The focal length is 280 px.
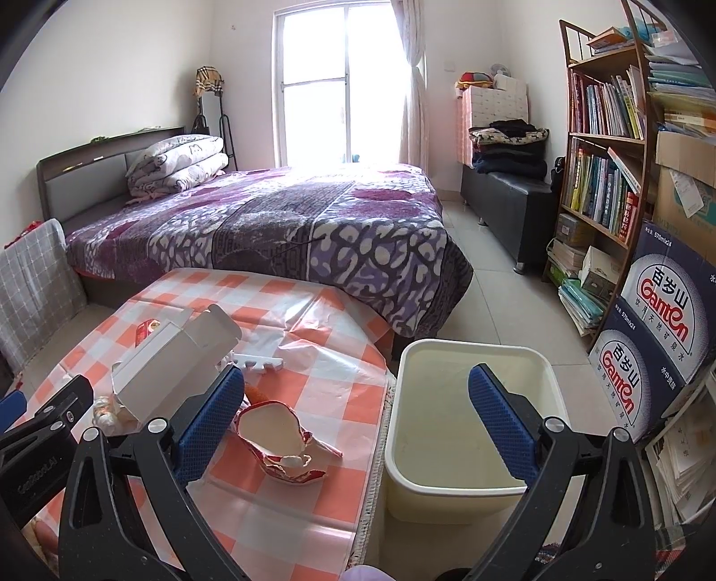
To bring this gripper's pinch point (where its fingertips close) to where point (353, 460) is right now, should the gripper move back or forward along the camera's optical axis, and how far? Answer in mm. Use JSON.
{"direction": "forward", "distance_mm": 104}

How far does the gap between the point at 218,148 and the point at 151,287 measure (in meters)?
1.723

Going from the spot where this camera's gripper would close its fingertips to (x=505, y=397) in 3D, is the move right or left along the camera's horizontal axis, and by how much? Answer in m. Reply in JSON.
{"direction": "right", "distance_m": 0.049}

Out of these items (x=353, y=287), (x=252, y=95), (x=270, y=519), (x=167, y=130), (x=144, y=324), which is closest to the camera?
(x=270, y=519)

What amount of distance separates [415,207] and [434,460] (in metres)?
0.575

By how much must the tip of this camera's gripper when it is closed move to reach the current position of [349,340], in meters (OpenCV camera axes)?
(-0.015, 0.037, 0.286)

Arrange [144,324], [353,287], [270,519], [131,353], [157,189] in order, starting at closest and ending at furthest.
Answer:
[270,519] → [131,353] → [144,324] → [353,287] → [157,189]

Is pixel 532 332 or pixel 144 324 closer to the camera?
pixel 144 324

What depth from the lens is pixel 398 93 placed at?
6.592 feet

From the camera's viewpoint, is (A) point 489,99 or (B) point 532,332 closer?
(B) point 532,332

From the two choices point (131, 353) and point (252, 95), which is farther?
point (252, 95)

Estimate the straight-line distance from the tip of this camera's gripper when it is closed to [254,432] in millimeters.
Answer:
121

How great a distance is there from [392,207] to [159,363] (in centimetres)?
59.5

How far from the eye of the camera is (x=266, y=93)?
208.5 centimetres

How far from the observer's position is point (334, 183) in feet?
3.208

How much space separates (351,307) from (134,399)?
0.435m

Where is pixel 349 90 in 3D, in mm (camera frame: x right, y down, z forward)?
(-82, -1862, 2061)

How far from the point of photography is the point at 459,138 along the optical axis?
198.8cm

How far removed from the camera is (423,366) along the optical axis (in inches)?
15.39

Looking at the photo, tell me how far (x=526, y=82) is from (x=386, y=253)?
2067mm

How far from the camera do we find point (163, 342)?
0.237 m

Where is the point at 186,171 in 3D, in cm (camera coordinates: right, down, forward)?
(-113.0, -79.4, 143.9)

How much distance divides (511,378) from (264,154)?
2.830 meters

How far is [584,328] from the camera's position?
0.648 meters

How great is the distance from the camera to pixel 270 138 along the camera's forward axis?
2341mm

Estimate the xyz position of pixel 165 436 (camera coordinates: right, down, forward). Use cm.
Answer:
(-5.5, 4.1, 5.6)

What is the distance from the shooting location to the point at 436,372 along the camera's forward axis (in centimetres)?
39.6
